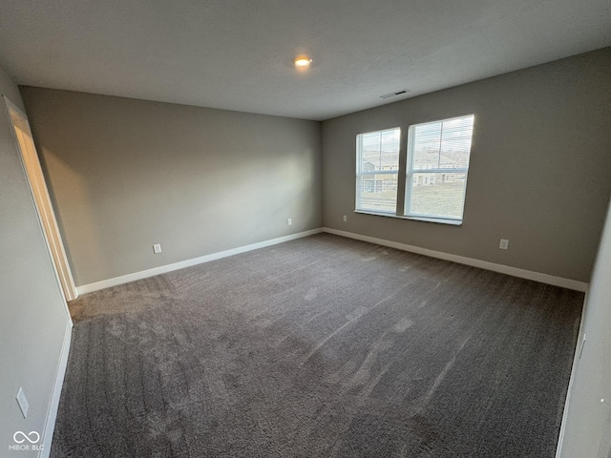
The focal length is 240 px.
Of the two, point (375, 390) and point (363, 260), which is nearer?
point (375, 390)

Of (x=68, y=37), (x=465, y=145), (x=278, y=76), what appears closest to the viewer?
(x=68, y=37)

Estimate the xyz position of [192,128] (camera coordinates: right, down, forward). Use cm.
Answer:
(-164, -146, 354)

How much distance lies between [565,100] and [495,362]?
264 centimetres

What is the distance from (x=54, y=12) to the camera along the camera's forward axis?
1.43m

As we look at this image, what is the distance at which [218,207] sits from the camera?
3967 mm

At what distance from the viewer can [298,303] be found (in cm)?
260

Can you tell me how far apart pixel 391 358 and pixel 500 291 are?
5.67ft

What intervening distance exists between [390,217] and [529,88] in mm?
2253

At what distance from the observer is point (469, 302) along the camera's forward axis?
2471mm

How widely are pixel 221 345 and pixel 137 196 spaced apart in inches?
95.6

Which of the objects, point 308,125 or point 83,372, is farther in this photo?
point 308,125

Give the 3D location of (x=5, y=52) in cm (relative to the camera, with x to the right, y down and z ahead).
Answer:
(-224, -132, 182)

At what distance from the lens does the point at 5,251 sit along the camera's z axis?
1352 millimetres

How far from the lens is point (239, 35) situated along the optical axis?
177 cm

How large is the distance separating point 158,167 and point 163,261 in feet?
4.42

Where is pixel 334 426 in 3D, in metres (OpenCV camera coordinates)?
(0.16, 1.09, 1.34)

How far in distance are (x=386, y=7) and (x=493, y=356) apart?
8.18 ft

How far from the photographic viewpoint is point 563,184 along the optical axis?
2539mm

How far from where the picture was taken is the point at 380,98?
3.57 m

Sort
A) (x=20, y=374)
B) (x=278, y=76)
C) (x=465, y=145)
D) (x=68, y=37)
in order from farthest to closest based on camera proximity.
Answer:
(x=465, y=145), (x=278, y=76), (x=68, y=37), (x=20, y=374)

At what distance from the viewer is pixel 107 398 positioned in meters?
1.58

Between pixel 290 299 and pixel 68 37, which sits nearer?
pixel 68 37
